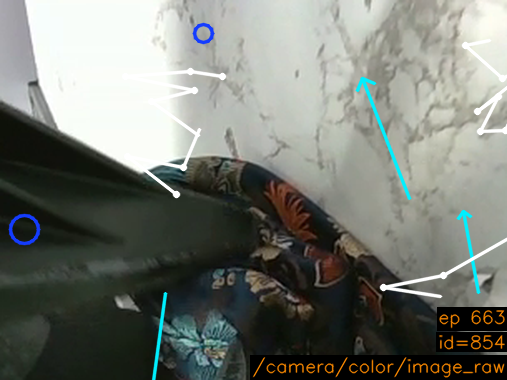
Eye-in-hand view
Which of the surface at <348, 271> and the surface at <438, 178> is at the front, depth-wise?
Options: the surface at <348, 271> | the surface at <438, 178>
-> the surface at <438, 178>
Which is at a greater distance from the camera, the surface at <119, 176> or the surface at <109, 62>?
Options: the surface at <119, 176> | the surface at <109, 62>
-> the surface at <109, 62>
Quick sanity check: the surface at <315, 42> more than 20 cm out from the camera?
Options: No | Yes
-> No
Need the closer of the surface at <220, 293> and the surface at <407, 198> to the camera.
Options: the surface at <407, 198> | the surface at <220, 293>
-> the surface at <407, 198>
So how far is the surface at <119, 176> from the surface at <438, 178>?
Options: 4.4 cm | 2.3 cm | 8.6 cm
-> 8.6 cm
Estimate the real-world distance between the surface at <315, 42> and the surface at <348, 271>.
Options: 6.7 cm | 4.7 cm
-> 4.7 cm
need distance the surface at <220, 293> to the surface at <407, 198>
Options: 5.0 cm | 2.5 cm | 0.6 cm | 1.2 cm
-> 5.0 cm
